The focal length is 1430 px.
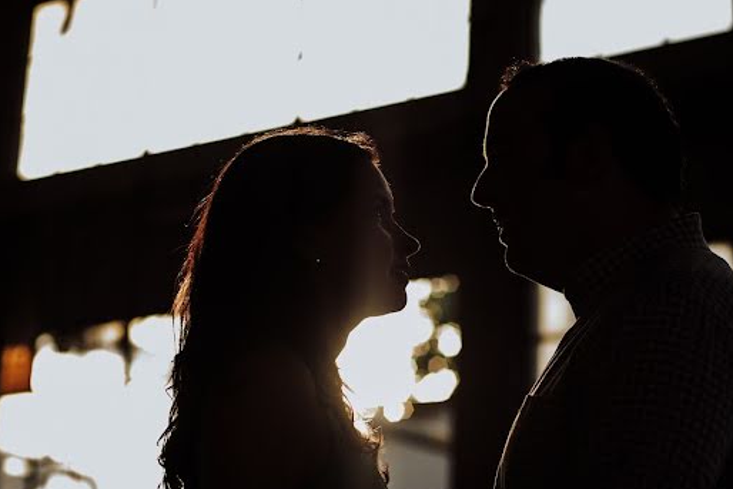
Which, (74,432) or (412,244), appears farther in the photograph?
(74,432)

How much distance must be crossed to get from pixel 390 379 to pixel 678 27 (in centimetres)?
308

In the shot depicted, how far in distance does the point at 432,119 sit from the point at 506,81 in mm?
6726

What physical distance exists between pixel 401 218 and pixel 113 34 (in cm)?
330

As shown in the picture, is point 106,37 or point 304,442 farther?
point 106,37

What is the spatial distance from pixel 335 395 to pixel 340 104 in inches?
295

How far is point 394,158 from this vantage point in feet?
29.4

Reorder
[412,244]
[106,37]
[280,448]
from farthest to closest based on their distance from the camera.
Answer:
[106,37]
[412,244]
[280,448]

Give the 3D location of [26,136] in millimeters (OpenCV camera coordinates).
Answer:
(-2707, -862, 11450)

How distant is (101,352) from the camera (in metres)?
10.5

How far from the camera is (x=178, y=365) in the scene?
201cm

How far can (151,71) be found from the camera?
1056cm

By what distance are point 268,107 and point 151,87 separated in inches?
47.3

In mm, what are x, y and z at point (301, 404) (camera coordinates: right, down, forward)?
(-85, 209, 1868)

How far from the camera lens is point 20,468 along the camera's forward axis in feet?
35.3

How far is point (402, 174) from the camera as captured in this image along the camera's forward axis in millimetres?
8997

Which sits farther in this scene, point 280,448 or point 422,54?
point 422,54

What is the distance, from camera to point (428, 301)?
33.3ft

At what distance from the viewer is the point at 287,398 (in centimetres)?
186

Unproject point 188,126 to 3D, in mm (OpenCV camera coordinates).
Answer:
(-1265, -843, 10234)

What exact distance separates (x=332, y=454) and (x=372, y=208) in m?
0.41

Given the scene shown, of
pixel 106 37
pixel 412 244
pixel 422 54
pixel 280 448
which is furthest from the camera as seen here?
pixel 106 37

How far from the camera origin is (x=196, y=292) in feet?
6.66
